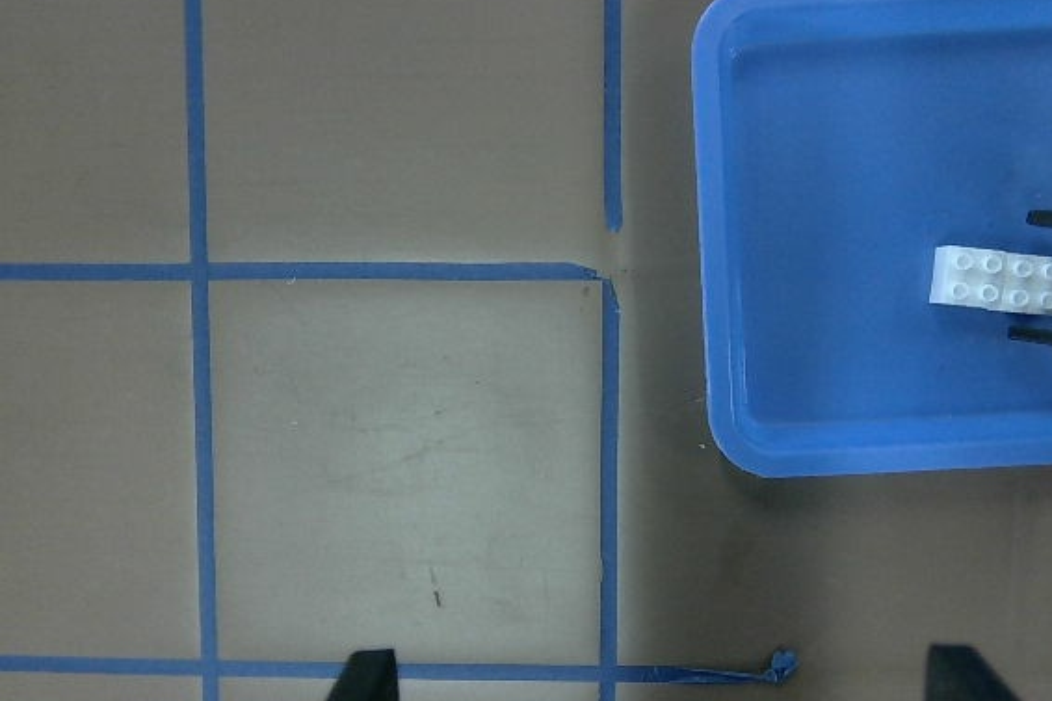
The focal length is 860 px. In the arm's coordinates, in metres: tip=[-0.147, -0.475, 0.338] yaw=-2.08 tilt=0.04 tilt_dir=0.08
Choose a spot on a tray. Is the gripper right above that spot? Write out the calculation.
Tray: pixel (885, 119)
Where the gripper would land: (635, 403)
Error right in the image ≈ 0.143 m
Error up in the image ≈ 0.162 m
Image right, in the arm's axes = (cos(yaw), sin(yaw)) = (cos(-2.08), sin(-2.08)) = (-0.487, -0.873)
Image up, in the arm's axes = (-sin(yaw), cos(yaw)) = (0.873, -0.487)
Move = error right * image right + error up * image up = 0.143 * (-0.487, -0.873) + 0.162 * (0.873, -0.487) = (0.072, -0.204) m
New position = tip + move = (-0.147, -0.475) + (0.072, -0.204) = (-0.075, -0.679) m
Length of the move = sqrt(0.072^2 + (-0.204)^2) = 0.216 m
Lined up (within 0.02 m)? 0.216 >= 0.02, so no
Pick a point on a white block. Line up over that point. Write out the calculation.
White block: pixel (973, 277)
Where the gripper would land: (635, 403)
Error right in the image ≈ 0.187 m
Error up in the image ≈ 0.072 m
Image right, in the arm's axes = (cos(yaw), sin(yaw)) = (cos(-2.08), sin(-2.08)) = (-0.487, -0.873)
Image up, in the arm's axes = (-sin(yaw), cos(yaw)) = (0.873, -0.487)
Move = error right * image right + error up * image up = 0.187 * (-0.487, -0.873) + 0.072 * (0.873, -0.487) = (-0.028, -0.198) m
New position = tip + move = (-0.147, -0.475) + (-0.028, -0.198) = (-0.175, -0.673) m
Length of the move = sqrt((-0.028)^2 + (-0.198)^2) = 0.200 m
Lined up before moving (within 0.02 m)? 0.200 >= 0.02, so no
